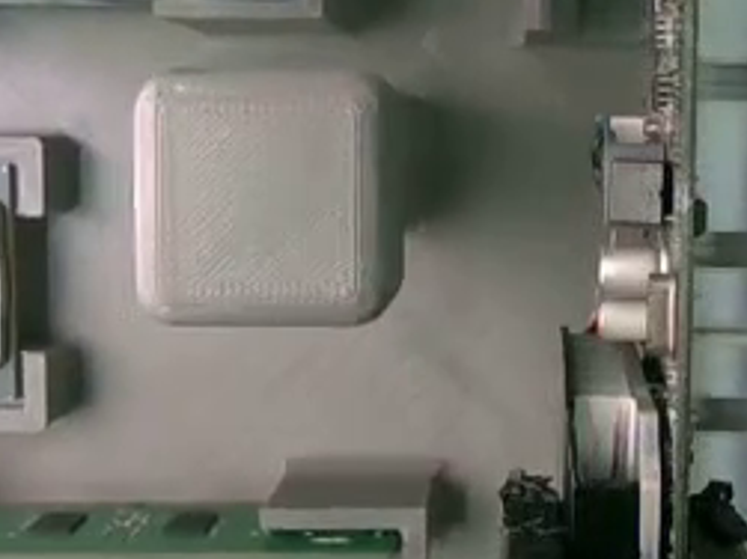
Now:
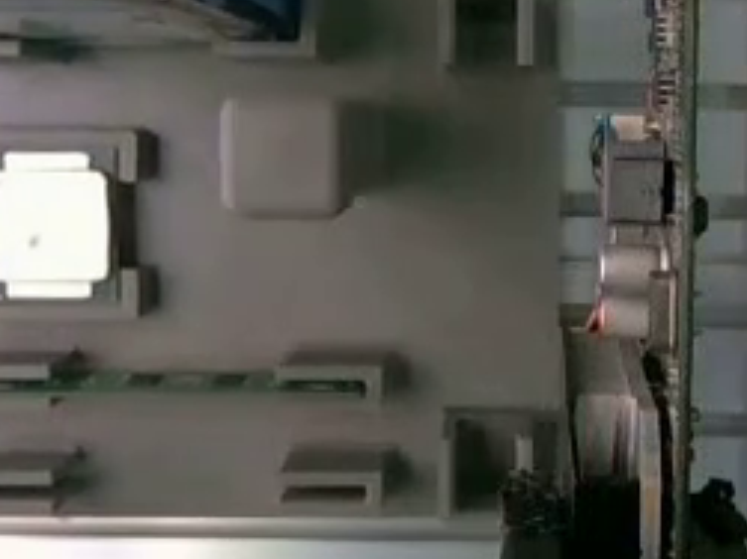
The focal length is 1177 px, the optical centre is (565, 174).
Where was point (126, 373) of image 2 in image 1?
[33, 510]
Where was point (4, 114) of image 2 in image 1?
out of view
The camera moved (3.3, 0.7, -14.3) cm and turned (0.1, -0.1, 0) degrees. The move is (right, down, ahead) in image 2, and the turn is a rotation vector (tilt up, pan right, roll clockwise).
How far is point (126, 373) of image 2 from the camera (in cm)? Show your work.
Same point in image 1: (33, 510)
Lens distortion: small
Corrected for the turn = (33, 510) rotated by (-0.1, 0.1, 0) degrees = (35, 512)
Disparity in y = 512 - 373 = 139 px
Pixels from centre = 512 - 174 = 338 px
Depth = (focal length * move down - pixels from centre * move ahead) / disparity = (1177 * 0.7 - 338 * (-14.3)) / 139 = (823.9 - (-4833.4)) / 139 = 5657.3 / 139 = 40.7 cm
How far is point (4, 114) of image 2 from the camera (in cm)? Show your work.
Same point in image 1: out of view, so can't triangulate
Depth ~ 40.7 cm
